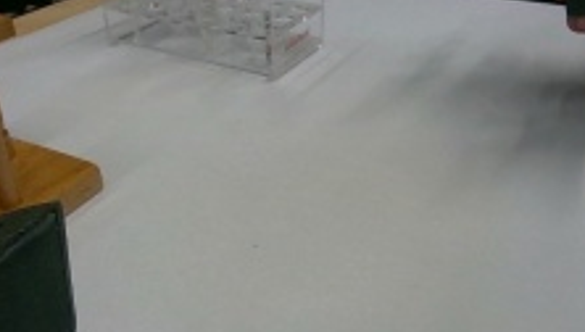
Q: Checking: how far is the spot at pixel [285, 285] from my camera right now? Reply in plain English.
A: The image puts the spot at pixel [285, 285] at a depth of 9.3 inches.
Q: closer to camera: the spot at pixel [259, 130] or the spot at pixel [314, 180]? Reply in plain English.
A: Of the spot at pixel [314, 180] and the spot at pixel [259, 130], the one nearer the lens is the spot at pixel [314, 180].
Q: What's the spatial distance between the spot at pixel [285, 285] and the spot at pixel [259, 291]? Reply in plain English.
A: The spot at pixel [285, 285] and the spot at pixel [259, 291] are 0.4 inches apart.
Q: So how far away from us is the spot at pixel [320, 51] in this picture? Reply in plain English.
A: The camera is separated from the spot at pixel [320, 51] by 18.0 inches.
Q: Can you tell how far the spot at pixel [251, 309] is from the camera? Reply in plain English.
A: The camera sees the spot at pixel [251, 309] at a depth of 8.9 inches.
